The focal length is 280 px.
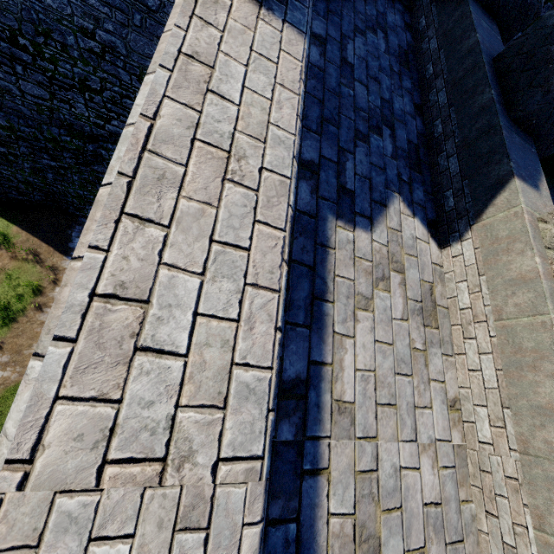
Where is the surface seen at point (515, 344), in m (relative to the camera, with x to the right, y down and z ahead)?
(2.60, 0.74, 3.02)

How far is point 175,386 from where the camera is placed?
1.14 m

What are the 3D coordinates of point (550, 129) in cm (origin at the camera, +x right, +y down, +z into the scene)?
(402, -216, 406)

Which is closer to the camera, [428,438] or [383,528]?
[383,528]

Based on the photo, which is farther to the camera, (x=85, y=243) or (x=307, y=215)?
(x=307, y=215)

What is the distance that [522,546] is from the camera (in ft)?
8.53

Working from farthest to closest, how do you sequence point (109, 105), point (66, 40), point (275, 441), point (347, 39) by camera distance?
1. point (109, 105)
2. point (66, 40)
3. point (347, 39)
4. point (275, 441)

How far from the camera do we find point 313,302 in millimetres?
2840

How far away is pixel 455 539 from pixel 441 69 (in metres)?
6.88

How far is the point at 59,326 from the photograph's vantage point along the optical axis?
1.02 meters

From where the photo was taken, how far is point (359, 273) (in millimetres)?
3250

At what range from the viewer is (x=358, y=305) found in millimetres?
3107

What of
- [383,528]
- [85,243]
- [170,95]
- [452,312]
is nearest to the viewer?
[85,243]

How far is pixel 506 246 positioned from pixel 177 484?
13.3ft

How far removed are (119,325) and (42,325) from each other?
16.2 meters

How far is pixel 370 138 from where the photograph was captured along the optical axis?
415cm

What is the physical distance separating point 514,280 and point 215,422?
3.65m

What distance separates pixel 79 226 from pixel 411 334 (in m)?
17.4

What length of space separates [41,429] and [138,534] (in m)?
0.49

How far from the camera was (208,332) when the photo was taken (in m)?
1.26

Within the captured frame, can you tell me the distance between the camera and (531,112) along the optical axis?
3.87 meters

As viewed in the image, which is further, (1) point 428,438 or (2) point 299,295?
(1) point 428,438

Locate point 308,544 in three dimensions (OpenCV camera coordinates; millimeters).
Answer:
(244, 2070, 2141)
